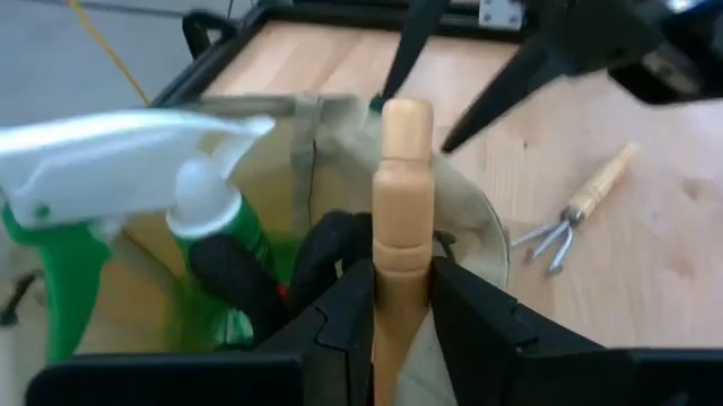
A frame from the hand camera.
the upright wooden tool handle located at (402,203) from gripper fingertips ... 1.0 inches
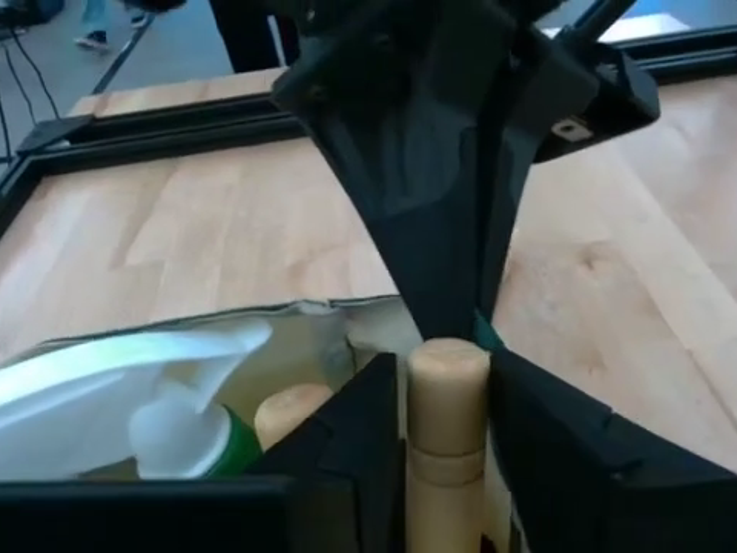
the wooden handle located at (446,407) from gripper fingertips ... 0.6 inches
